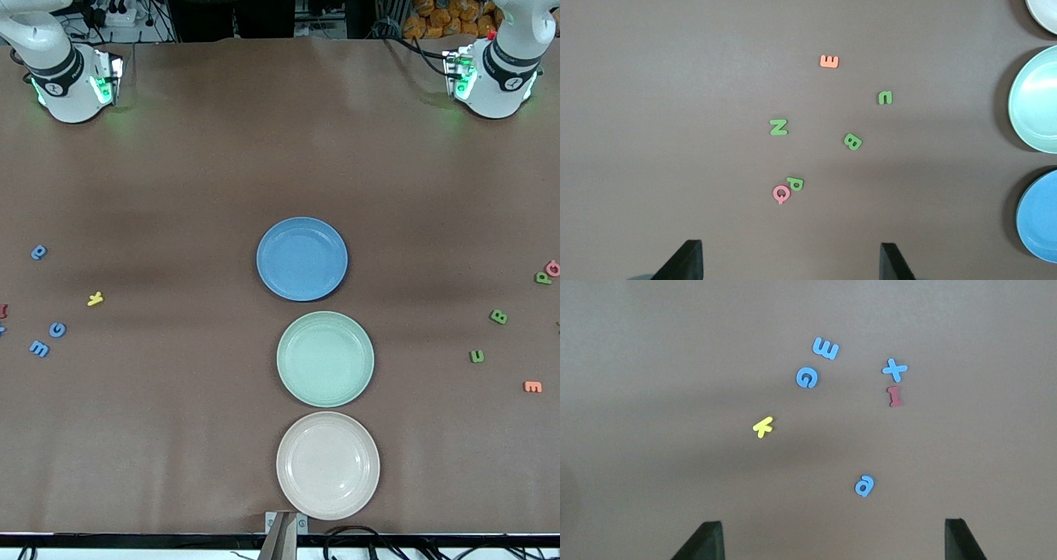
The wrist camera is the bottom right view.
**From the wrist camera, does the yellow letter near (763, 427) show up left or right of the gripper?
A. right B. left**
B.

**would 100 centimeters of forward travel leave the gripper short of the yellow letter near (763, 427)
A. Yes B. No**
B.

